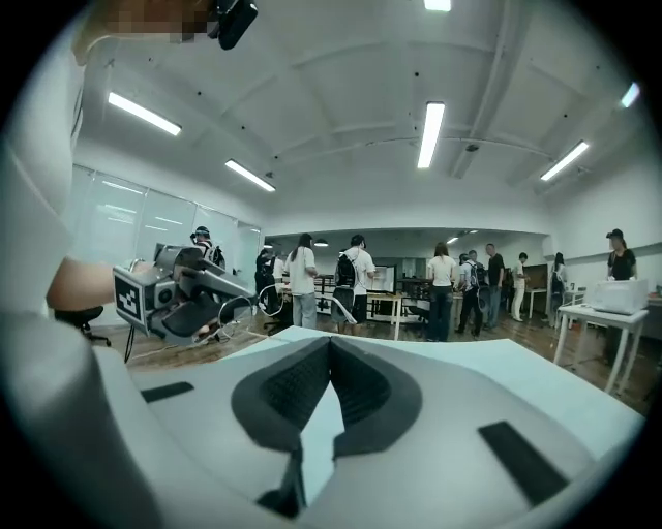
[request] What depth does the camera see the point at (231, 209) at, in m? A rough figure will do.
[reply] Its depth is about 3.64 metres.
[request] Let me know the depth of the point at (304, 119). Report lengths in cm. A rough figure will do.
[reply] About 222 centimetres from the camera.
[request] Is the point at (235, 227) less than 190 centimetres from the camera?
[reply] No
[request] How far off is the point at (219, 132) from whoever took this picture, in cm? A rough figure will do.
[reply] Estimated at 216 centimetres.
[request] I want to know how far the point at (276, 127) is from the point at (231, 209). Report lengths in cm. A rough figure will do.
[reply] Roughly 236 centimetres in a straight line.
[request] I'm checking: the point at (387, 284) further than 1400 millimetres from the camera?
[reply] Yes
